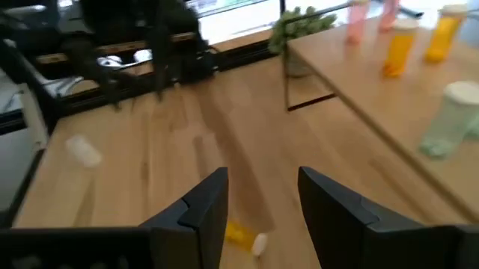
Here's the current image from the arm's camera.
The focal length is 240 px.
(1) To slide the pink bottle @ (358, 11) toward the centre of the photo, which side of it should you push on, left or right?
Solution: Right
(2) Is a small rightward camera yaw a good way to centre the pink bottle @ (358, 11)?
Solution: Yes
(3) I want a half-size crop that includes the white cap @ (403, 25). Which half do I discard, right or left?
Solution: Left
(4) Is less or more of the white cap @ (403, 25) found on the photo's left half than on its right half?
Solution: Less
